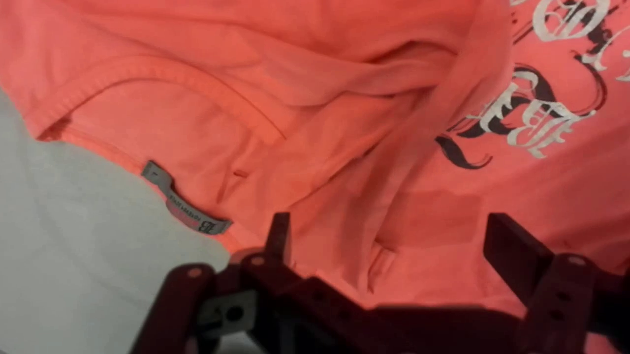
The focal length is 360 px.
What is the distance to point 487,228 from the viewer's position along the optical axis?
158 millimetres

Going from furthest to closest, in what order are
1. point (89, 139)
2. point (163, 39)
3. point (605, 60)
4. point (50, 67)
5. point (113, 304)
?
point (113, 304) → point (89, 139) → point (50, 67) → point (163, 39) → point (605, 60)

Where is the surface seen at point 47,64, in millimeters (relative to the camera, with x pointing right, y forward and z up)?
(-147, 198, 62)

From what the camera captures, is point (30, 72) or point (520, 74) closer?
point (520, 74)

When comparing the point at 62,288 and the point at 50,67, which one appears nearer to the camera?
the point at 50,67

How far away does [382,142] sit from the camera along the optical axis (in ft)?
0.590

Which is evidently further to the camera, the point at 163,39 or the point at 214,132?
the point at 214,132

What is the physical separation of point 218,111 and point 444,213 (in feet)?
0.442

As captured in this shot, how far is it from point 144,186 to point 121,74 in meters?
0.074

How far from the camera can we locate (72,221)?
0.268 meters

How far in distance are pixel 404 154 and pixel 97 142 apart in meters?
0.181

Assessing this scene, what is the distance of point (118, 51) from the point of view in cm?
18.7

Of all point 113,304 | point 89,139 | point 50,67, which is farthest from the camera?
point 113,304

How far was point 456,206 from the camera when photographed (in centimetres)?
19.5

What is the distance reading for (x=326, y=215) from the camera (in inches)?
8.03

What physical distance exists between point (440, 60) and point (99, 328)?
1.176 ft

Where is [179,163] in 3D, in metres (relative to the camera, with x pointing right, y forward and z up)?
(-0.080, 0.213, 0.008)

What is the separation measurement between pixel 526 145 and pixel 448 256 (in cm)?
7.5

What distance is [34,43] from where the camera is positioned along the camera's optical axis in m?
0.194

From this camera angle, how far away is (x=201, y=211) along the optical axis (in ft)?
0.732

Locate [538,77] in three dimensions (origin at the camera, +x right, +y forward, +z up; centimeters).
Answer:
(9.8, 15.9, 4.4)

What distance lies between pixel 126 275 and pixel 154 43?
0.630 ft

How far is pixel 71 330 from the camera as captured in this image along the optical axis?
339 mm
